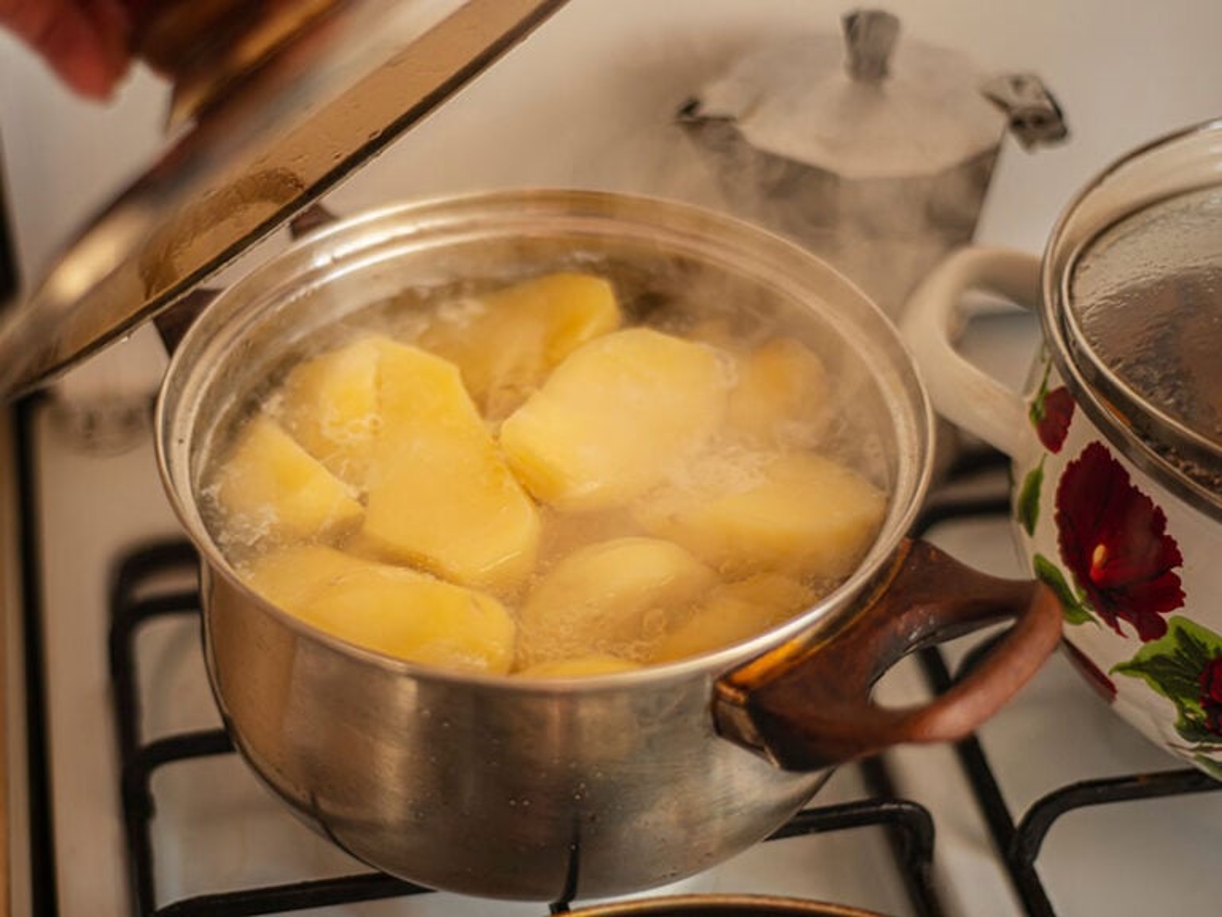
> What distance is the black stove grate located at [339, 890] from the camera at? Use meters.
I'd say 0.541 m.
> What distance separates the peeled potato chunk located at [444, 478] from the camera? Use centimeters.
About 55.1 cm.
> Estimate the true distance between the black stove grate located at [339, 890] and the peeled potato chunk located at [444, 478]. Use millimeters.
That's roughly 106 mm.
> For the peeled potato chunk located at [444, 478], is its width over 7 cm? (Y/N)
N
